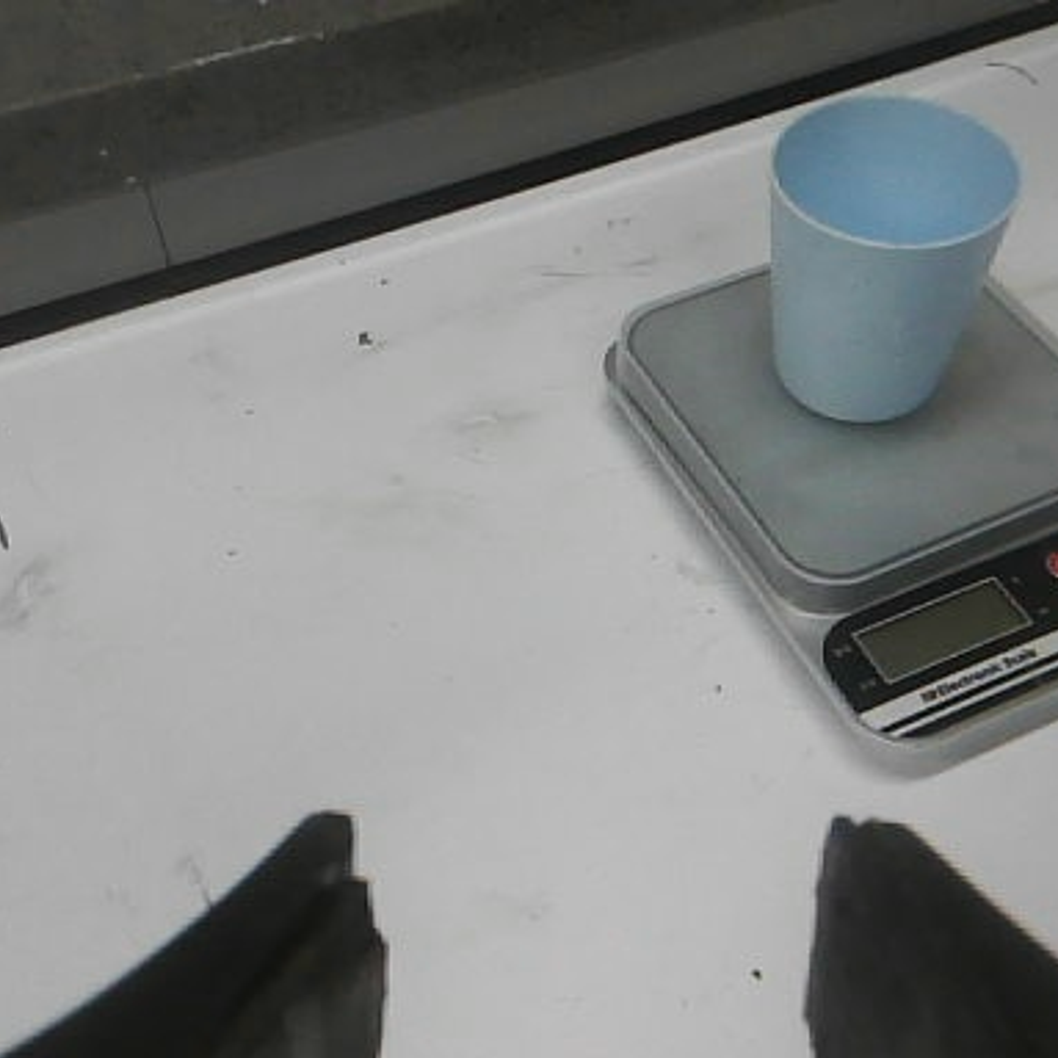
Question: wondering how long the cup at <893, 191> is
Measure in cm. A rough figure will do. Don't use digits.
Answer: ten centimetres

